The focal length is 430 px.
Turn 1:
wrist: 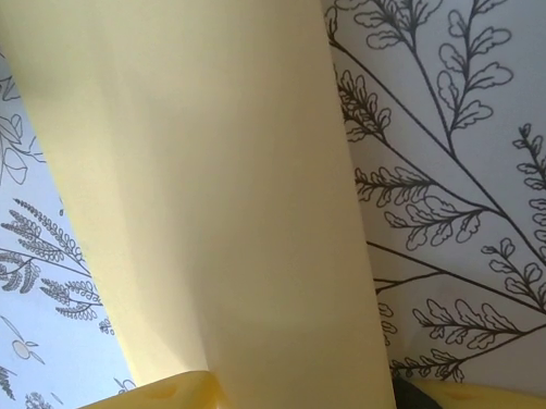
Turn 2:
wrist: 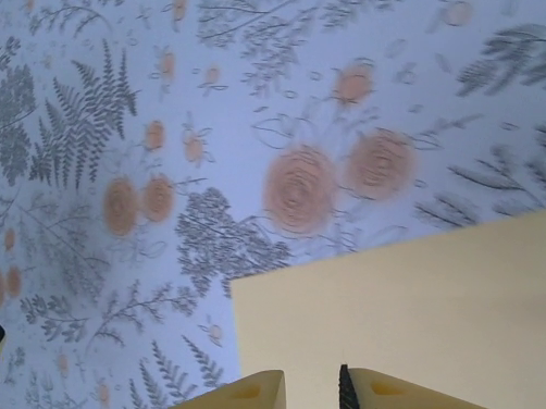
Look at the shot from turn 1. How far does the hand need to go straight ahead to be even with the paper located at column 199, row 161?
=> 0.3 in.
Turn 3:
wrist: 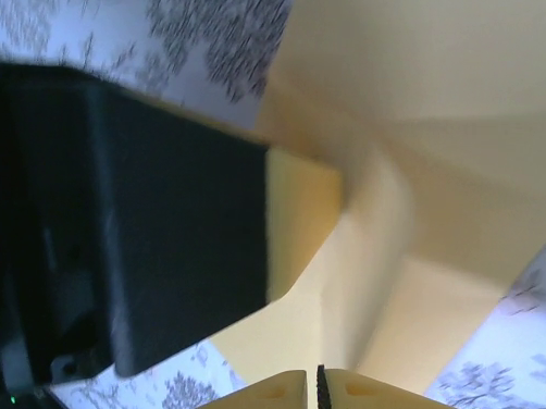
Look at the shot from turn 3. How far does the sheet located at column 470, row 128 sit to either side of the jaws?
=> 1.5 in right.
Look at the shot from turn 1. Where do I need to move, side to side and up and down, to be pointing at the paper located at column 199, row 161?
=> 0.9 in left, 1.9 in up.
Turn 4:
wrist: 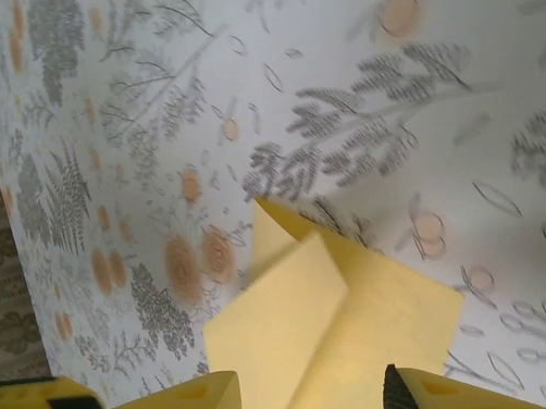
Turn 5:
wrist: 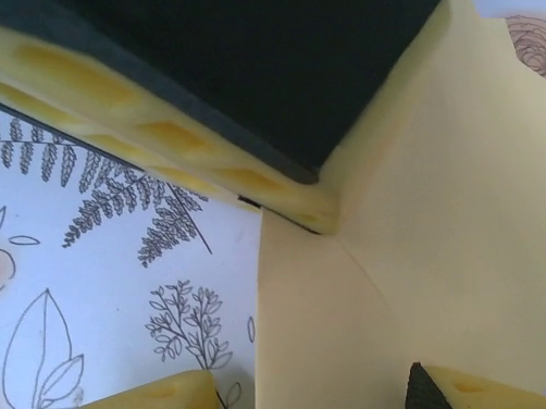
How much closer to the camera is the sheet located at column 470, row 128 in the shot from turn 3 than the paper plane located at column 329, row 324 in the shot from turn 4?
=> 1.9 in.
